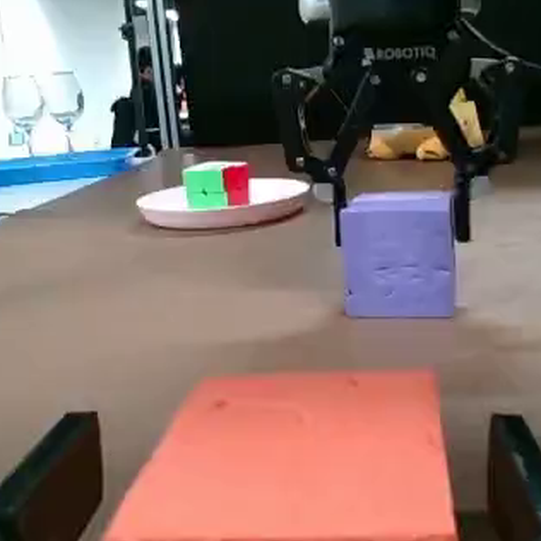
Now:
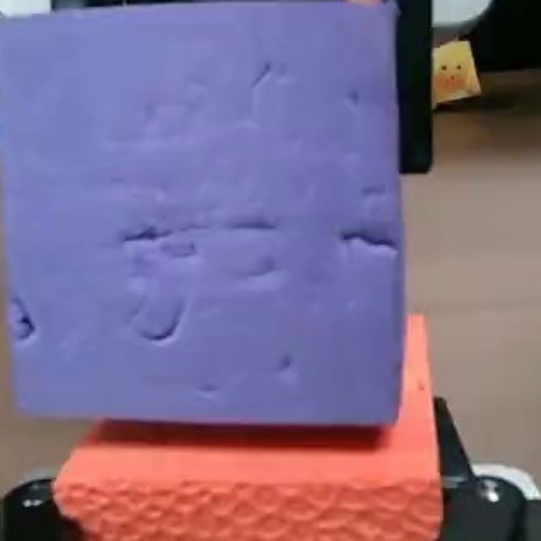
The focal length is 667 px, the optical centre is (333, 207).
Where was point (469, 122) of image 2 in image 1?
hidden
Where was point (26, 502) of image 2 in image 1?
on the gripper
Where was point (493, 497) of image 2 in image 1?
on the gripper
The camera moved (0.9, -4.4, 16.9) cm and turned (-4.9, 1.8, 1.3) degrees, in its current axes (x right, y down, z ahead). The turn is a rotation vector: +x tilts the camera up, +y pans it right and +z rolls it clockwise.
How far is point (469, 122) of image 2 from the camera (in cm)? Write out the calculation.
Match in image 1: hidden, so can't triangulate
Depth by eye: about 76.5 cm
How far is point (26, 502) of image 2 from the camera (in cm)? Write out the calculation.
Match in image 1: it moves with the camera, so can't triangulate
Depth by eye: about 10.4 cm
